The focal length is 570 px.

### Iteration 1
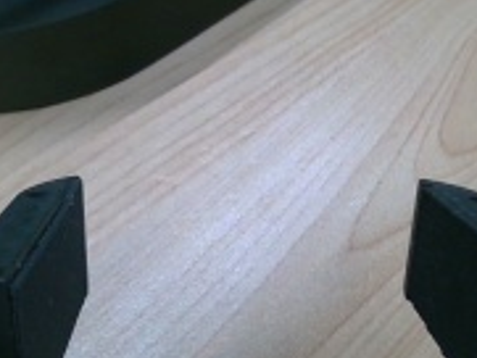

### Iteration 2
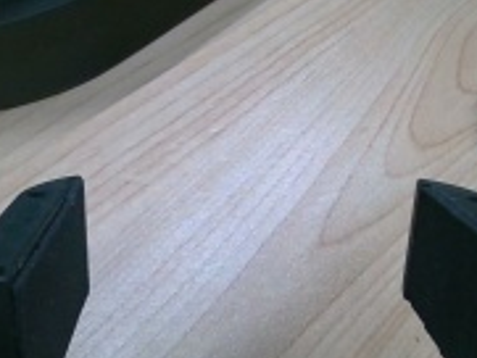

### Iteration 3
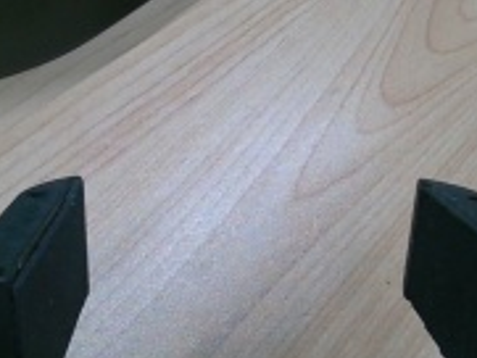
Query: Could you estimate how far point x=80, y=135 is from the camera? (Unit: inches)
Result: 6.5 inches
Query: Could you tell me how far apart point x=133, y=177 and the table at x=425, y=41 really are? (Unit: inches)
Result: 4.2 inches
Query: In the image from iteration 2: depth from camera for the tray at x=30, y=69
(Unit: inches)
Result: 6.6 inches
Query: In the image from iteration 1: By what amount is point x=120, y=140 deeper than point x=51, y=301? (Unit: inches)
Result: 3.6 inches
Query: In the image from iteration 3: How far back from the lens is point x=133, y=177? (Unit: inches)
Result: 6.2 inches
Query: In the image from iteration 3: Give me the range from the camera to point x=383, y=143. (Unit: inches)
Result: 6.5 inches
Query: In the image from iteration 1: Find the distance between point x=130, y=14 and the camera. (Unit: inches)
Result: 6.8 inches
